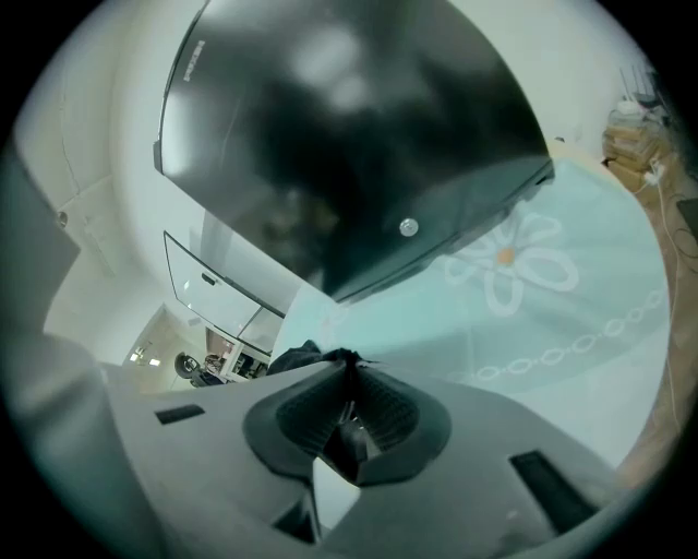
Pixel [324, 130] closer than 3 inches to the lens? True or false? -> False
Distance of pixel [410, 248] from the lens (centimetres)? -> Approximately 20.4 centimetres
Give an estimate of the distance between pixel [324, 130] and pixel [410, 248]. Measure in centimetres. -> Approximately 16.5 centimetres
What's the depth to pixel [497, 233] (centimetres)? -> Approximately 15.7 centimetres
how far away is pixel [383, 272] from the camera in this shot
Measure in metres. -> Approximately 0.242 metres
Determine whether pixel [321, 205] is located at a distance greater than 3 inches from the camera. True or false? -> True
